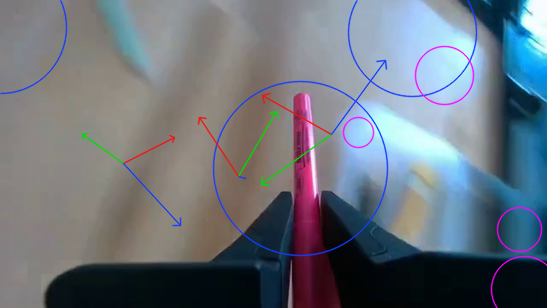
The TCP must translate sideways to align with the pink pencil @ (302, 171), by 1 millimetre left.
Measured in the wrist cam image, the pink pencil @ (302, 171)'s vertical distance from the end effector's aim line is 13 millimetres up.
